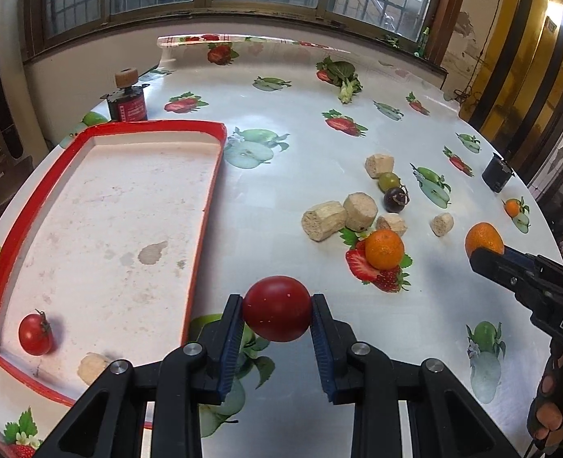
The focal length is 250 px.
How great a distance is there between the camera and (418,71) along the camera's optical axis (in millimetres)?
1060

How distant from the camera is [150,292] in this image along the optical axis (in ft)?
0.544

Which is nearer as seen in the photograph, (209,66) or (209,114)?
(209,114)

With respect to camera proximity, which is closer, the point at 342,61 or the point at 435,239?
the point at 435,239

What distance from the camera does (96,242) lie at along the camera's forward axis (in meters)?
0.181

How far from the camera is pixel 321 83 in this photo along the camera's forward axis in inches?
20.08

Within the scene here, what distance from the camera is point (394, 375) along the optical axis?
6.3 cm

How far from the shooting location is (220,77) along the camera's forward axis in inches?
17.97

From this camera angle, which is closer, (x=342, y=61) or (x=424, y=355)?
(x=424, y=355)

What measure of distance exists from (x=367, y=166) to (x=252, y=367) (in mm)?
264

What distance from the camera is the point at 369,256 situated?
205mm

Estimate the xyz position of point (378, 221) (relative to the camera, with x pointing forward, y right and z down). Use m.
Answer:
(0.237, 0.097, -0.008)

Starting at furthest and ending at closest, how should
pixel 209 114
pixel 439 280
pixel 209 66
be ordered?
pixel 209 66 > pixel 209 114 > pixel 439 280

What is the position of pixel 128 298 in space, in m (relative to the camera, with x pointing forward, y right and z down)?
(0.159, -0.115, 0.052)

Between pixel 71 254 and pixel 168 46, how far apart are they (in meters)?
0.471

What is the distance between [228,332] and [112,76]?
1.708 metres

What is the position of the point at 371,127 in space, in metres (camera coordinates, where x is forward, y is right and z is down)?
(0.402, 0.162, -0.183)

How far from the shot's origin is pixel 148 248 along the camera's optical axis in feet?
0.619

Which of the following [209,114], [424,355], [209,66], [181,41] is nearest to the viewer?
[424,355]

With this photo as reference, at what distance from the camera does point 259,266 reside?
0.654ft

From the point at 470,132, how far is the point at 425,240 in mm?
565

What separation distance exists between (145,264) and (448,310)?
280mm

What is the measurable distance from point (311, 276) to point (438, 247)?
0.538 feet
